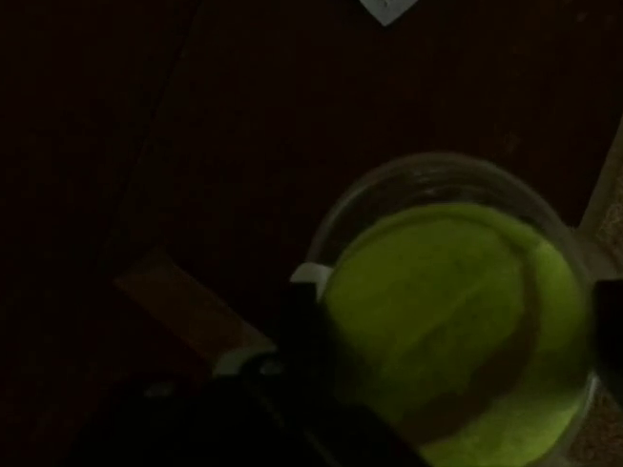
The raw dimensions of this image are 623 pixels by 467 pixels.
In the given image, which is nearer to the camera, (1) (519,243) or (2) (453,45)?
(1) (519,243)

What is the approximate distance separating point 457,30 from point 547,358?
20.6 centimetres

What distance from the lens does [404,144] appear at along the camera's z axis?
0.31 m

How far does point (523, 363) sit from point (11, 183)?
9.35 inches

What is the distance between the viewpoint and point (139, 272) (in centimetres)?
28.0

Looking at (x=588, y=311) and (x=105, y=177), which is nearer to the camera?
(x=588, y=311)

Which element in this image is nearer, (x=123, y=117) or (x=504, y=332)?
(x=504, y=332)

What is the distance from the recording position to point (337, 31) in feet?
1.02

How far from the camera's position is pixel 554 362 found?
0.473ft

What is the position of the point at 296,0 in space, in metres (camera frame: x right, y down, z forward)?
(-0.007, -0.104, 0.312)

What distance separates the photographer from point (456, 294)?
0.14 meters

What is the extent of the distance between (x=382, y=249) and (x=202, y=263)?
162mm

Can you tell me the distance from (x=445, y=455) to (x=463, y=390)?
0.046 ft

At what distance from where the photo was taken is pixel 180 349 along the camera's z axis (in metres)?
0.30

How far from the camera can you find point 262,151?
0.30 m

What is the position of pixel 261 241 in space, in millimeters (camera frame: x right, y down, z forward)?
(-21, 3, 301)

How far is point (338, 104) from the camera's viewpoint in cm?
30.7

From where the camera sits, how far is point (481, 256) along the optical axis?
14.6 centimetres

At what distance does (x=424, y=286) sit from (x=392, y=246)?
0.01 meters

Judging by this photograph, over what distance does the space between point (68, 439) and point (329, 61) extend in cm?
19.5

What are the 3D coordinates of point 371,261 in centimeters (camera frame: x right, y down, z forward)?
(1.3, 0.6, 14.9)
